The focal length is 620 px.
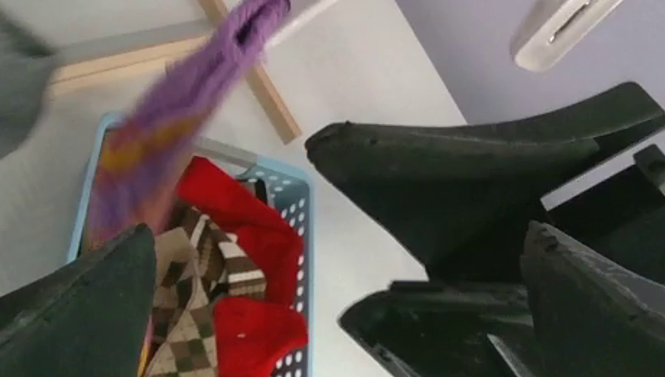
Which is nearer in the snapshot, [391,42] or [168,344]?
[168,344]

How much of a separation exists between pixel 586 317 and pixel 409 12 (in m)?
0.967

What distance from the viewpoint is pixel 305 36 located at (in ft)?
2.684

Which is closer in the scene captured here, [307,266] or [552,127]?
[552,127]

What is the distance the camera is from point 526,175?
8.03 inches

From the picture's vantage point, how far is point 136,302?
13.3 cm

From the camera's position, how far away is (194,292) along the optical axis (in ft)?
1.510

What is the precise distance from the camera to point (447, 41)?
98.8cm

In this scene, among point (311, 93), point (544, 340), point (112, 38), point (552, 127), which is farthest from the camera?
point (311, 93)

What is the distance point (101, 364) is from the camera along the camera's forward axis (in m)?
0.115

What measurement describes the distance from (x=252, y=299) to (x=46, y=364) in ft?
1.449

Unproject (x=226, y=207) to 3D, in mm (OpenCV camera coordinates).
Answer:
(-96, 17, 569)

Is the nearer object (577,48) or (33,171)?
(33,171)

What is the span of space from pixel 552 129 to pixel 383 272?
54.1cm

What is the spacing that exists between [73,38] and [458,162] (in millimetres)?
538

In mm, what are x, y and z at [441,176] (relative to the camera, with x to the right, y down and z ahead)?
(35, -4, 197)

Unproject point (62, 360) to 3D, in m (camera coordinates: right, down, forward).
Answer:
(-0.042, 0.027, 0.099)

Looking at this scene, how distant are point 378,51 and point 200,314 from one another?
1.795ft

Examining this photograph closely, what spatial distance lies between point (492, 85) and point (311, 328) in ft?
1.862

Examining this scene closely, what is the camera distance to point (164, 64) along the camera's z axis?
26.17 inches

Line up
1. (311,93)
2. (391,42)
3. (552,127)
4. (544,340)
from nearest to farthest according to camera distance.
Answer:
(544,340), (552,127), (311,93), (391,42)

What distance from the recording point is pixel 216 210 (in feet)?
1.851

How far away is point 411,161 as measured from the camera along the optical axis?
0.189 metres
